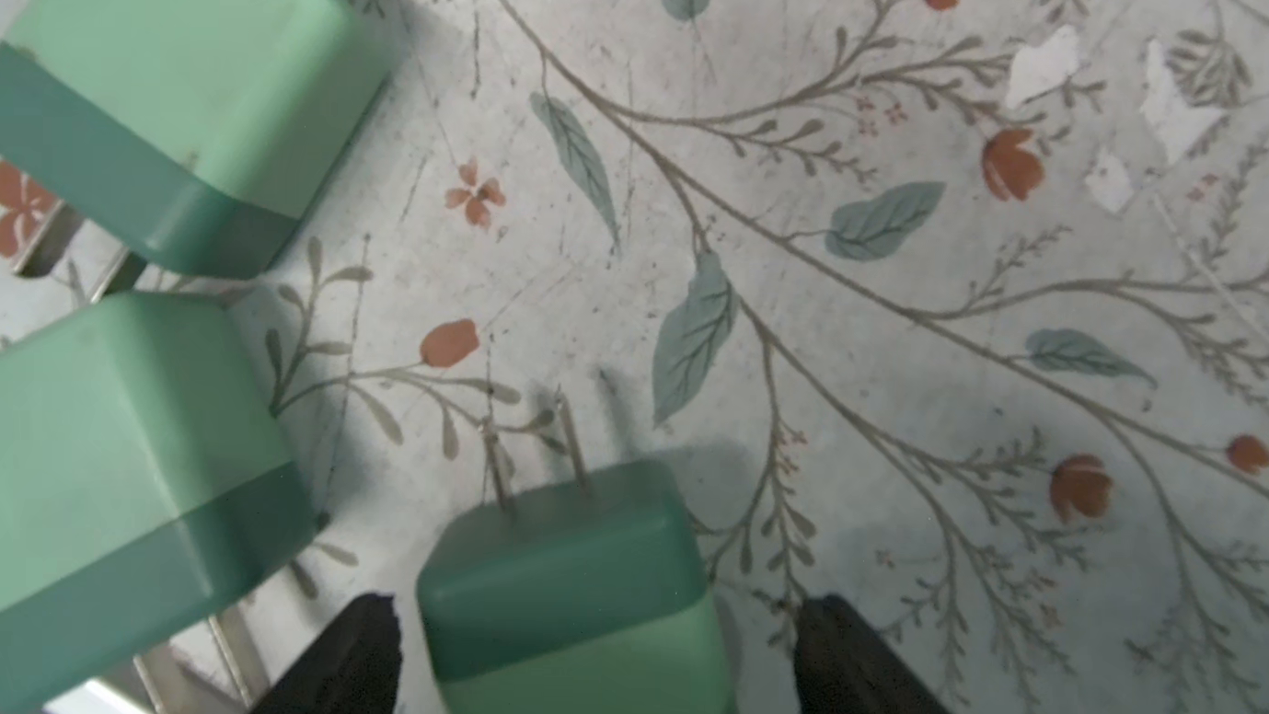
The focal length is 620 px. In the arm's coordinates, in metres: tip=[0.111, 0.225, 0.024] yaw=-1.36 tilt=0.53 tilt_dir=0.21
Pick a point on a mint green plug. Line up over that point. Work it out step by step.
Mint green plug: at (581, 651)
Going straight down, the gripper lands at: (615, 632)
Error right in the picture ≈ -0.005 m
Error up in the picture ≈ 0.002 m
Picture right, in the arm's axes = (cos(yaw), sin(yaw)) = (cos(-1.36), sin(-1.36)) = (0.209, -0.978)
Picture up, in the arm's axes = (-sin(yaw), cos(yaw)) = (0.978, 0.209)
Move = error right · picture right + error up · picture up = -0.005 · (0.209, -0.978) + 0.002 · (0.978, 0.209) = (0.001, 0.005) m
New position = tip + move = (0.111, 0.225) + (0.001, 0.005) = (0.112, 0.230) m
Length of the move = √(0.001² + 0.005²) = 0.005 m
Lined up before the move (within 0.02 m)? 0.005 < 0.02, so yes
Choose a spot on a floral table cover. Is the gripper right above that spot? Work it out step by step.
Floral table cover: at (989, 307)
Going straight down, the gripper lands at: (615, 632)
Error right in the picture ≈ 0.069 m
Error up in the picture ≈ 0.048 m
Picture right, in the arm's axes = (cos(yaw), sin(yaw)) = (cos(-1.36), sin(-1.36)) = (0.209, -0.978)
Picture up, in the arm's axes = (-sin(yaw), cos(yaw)) = (0.978, 0.209)
Move = error right · picture right + error up · picture up = 0.069 · (0.209, -0.978) + 0.048 · (0.978, 0.209) = (0.061, -0.057) m
New position = tip + move = (0.111, 0.225) + (0.061, -0.057) = (0.172, 0.168) m
Length of the move = √(0.061² + (-0.057)²) = 0.083 m
Lined up (within 0.02 m)? 0.083 ≥ 0.02, so no
